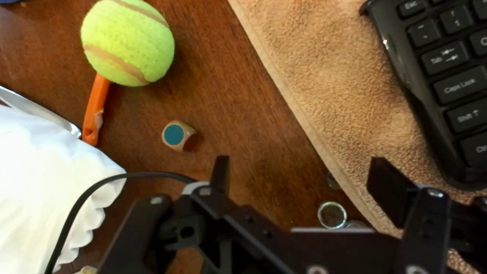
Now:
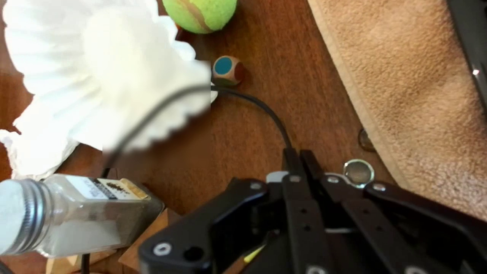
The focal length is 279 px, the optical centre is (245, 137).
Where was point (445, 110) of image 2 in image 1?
[396, 147]
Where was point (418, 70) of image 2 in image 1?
[368, 111]
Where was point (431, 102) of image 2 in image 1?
[383, 139]
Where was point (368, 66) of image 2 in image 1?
[323, 110]
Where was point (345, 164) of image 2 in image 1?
[319, 209]
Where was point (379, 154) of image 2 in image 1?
[348, 195]
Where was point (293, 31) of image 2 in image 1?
[241, 73]
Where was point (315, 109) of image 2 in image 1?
[280, 155]
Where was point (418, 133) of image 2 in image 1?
hidden
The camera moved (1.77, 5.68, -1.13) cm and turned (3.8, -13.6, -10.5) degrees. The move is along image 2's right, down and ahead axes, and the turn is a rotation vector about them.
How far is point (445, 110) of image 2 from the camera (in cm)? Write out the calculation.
In image 1: (396, 147)
Lens distortion: small
Corrected for the turn = (396, 147) rotated by (-3.8, 13.6, 10.5) degrees = (491, 209)
Disparity in y = 209 - 110 = 99 px
Pixels from centre = 209 - 137 = 72 px
Depth = (focal length * move down - pixels from centre * move ahead) / disparity = (279 * 5.68 - 72 * (-1.13)) / 99 = (1584.72 - (-81.36)) / 99 = 1666.08 / 99 = 16.8 cm
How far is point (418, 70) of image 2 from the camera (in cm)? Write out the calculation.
In image 1: (368, 111)
Lens distortion: small
Corrected for the turn = (368, 111) rotated by (-3.8, 13.6, 10.5) degrees = (459, 160)
Disparity in y = 160 - 70 = 90 px
Pixels from centre = 160 - 137 = 23 px
Depth = (focal length * move down - pixels from centre * move ahead) / disparity = (279 * 5.68 - 23 * (-1.13)) / 90 = (1584.72 - (-25.99)) / 90 = 1610.71 / 90 = 17.9 cm
